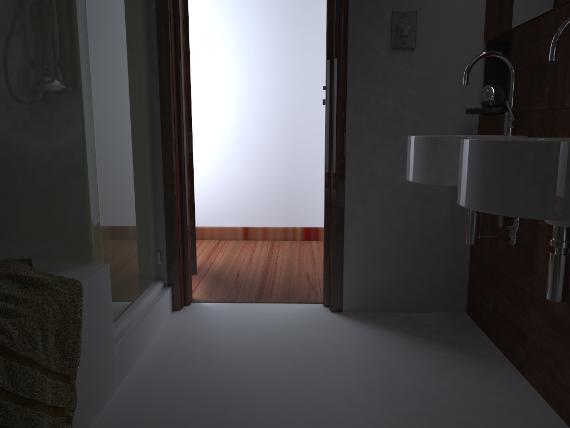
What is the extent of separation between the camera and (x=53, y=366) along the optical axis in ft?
3.95

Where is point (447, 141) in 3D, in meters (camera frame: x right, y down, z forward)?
(0.55, -0.24, 1.66)

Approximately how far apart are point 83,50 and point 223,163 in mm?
2388

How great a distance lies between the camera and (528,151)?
3.43ft

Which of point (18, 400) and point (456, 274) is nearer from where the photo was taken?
point (18, 400)

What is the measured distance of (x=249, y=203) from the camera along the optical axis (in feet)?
13.0

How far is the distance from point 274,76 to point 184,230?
70.7 inches

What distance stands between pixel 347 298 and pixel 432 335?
0.44 m

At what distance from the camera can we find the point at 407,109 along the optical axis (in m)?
2.27

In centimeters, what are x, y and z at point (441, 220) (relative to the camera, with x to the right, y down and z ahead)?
(75, 3, 235)

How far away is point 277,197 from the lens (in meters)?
3.96

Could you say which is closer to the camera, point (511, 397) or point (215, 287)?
point (511, 397)

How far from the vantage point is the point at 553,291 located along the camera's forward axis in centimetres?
124

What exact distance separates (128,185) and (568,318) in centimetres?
164

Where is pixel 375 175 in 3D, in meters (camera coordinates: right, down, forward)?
(0.43, -0.18, 2.32)

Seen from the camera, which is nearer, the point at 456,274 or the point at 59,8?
the point at 59,8

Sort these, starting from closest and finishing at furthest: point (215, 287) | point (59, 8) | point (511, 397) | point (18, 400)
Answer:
point (18, 400) < point (59, 8) < point (511, 397) < point (215, 287)

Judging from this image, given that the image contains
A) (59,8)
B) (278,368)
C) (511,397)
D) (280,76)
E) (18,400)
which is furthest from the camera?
(280,76)

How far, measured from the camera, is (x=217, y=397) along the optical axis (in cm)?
167

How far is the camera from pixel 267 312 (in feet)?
7.99

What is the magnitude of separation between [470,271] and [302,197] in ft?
5.89

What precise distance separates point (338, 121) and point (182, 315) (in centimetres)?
119

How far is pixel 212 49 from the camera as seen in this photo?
378 centimetres
